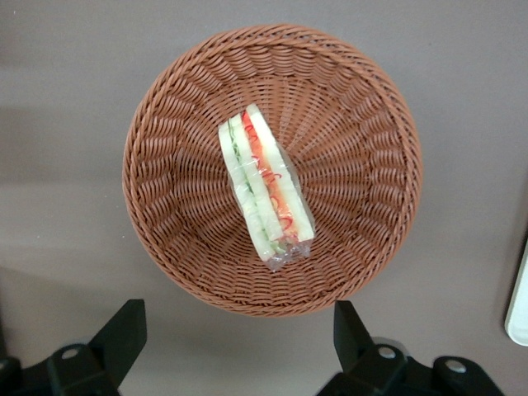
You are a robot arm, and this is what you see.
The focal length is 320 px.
Q: From the fingertips, how would one move along the gripper's axes to arrive at the basket at x=166, y=157?
A: left by 0.093 m; up by 0.069 m; forward by 0.192 m
Q: Euclidean distance, fingertips → the wrapped sandwich at x=265, y=194?
A: roughly 0.119 m
